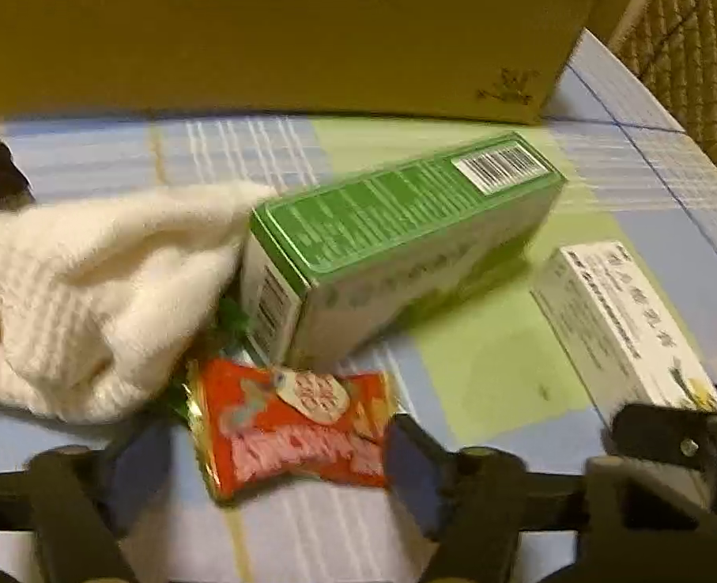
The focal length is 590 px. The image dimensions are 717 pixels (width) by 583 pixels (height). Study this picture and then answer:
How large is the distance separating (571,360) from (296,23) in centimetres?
17.8

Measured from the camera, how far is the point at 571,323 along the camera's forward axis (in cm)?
22.2

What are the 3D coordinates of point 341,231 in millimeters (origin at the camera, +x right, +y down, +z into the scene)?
(-5, -16, 155)

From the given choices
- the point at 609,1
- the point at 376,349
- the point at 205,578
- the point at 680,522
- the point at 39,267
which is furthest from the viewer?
the point at 609,1

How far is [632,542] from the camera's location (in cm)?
6.8

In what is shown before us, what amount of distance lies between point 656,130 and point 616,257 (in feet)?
0.704

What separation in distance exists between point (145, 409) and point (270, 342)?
0.042m

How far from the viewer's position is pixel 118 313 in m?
0.135

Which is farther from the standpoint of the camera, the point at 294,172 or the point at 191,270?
the point at 294,172

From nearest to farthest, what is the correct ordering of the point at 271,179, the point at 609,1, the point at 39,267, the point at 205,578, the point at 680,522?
the point at 680,522
the point at 39,267
the point at 205,578
the point at 271,179
the point at 609,1

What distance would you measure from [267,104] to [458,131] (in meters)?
0.103

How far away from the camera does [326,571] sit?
15.1 centimetres

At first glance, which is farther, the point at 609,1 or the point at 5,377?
the point at 609,1

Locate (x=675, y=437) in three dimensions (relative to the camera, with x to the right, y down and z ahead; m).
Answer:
(0.095, 0.043, 0.154)

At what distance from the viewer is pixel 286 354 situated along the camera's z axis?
0.165m

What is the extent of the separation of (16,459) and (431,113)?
0.249 meters

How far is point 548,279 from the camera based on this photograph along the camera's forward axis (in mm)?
232

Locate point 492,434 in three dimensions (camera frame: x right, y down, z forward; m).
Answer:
(0.046, 0.048, 0.194)

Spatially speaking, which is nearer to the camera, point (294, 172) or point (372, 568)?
point (372, 568)

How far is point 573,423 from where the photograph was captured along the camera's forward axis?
8.11 inches

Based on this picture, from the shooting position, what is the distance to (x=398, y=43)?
0.835 feet

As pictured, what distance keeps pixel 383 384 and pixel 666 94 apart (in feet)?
2.722

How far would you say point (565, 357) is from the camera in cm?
22.6
